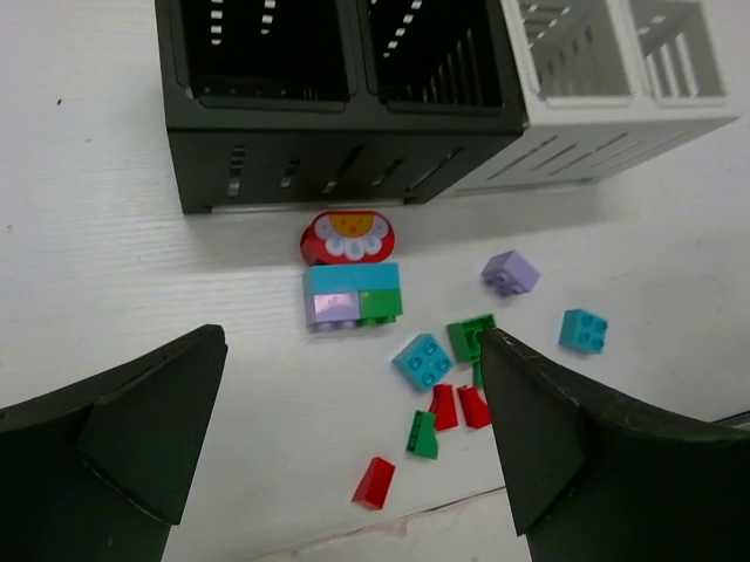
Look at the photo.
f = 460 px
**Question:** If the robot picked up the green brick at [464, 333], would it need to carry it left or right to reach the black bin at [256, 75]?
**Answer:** Left

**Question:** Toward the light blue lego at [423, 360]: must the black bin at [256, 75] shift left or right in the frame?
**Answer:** Right

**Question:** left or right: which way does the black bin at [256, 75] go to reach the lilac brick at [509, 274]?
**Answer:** Right

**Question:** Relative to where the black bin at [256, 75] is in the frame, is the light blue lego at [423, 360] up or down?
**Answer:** Down

